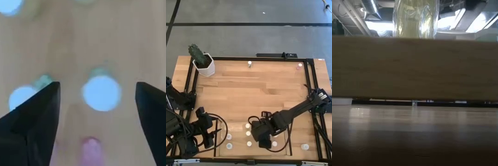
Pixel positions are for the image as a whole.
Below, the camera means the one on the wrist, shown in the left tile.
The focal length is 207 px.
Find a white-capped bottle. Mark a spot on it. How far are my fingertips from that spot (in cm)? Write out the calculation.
Where the fingertips would meet: pixel (102, 90), depth ≈ 10.9 cm
White-capped bottle: pixel (101, 94), depth ≈ 14.8 cm
Forward = object depth - fingertip depth = 14.8 - 10.9 = 3.9 cm
Right of the fingertips ≈ 0.4 cm
Down from the fingertips ≈ 0.9 cm
Distance = √(forward² + right² + down²) = √(3.9² + 0.4² + 0.9²) = 4.0 cm
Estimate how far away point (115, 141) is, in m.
0.216
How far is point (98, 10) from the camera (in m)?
0.203
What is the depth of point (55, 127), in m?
0.092
